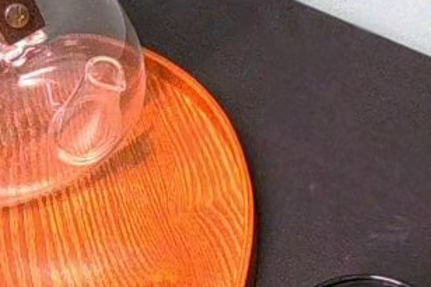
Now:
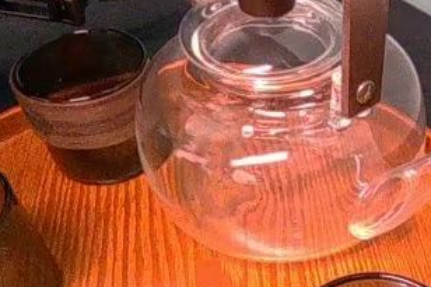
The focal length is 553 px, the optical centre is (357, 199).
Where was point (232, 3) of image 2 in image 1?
out of view
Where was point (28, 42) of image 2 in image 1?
out of view
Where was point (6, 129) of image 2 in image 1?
out of view
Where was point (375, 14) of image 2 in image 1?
out of view
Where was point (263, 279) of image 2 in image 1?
out of view
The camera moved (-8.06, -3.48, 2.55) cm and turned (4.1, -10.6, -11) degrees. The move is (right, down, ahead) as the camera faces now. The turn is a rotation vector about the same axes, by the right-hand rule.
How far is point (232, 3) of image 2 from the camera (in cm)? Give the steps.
Same point in image 1: out of view, so can't triangulate
Depth by eye ≈ 24.5 cm
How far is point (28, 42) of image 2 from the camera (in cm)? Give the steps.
Same point in image 1: out of view, so can't triangulate
Depth by eye ≈ 41.3 cm
